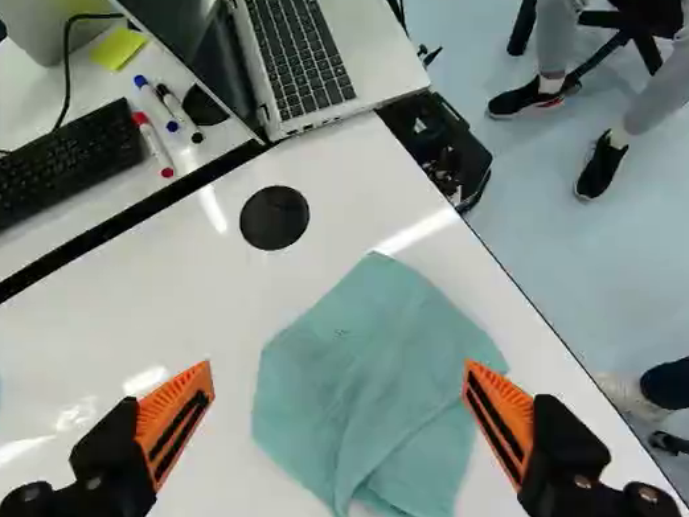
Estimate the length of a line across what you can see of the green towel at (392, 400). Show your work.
Physical span ≈ 22.9 cm
Edge pixels: (302, 485), (476, 323)
Span in the image = √((476 - 302)² + (485 - 323)²) = 238 px
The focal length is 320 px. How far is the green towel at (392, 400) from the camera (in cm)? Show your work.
Depth = focal length · physical span / span in the image = 320 · 22.9 / 238 = 30.8 cm
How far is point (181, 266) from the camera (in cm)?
39.5
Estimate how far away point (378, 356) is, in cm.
29.8
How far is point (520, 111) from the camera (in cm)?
129.3
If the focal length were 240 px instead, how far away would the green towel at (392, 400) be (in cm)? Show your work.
Depth = focal length · physical span / span in the image = 240 · 22.9 / 238 = 23.1 cm
